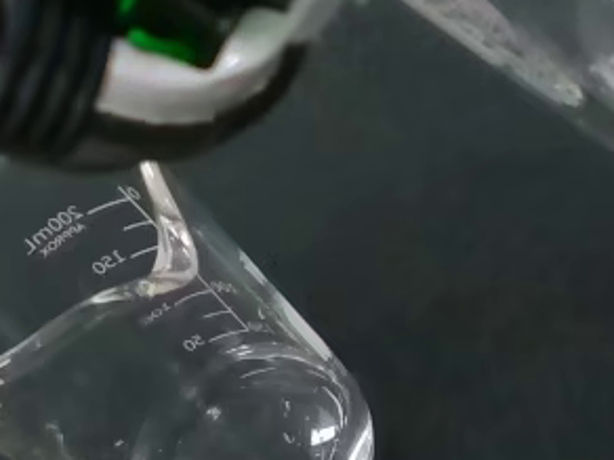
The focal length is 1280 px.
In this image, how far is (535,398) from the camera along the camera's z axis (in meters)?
0.285

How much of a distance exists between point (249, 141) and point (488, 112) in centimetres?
7.8

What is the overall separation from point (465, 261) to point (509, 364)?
1.36 inches

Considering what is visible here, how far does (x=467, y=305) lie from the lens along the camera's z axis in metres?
0.310

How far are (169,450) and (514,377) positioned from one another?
0.080 meters

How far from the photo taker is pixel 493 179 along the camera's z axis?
332 millimetres

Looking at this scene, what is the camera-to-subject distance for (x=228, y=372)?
0.263 meters

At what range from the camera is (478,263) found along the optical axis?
317mm

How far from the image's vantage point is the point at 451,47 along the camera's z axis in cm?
37.3

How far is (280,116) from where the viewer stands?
39.0 cm

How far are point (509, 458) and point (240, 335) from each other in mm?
65

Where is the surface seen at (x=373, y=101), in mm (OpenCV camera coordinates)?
(19, -38, 374)

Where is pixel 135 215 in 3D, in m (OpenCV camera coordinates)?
(-0.039, -0.003, 0.289)

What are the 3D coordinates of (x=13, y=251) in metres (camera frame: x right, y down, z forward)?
(-0.065, 0.005, 0.283)

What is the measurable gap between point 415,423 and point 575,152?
8.2cm

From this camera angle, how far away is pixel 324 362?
291 mm

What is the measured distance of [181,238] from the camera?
23.9cm

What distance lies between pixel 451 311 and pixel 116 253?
0.081m
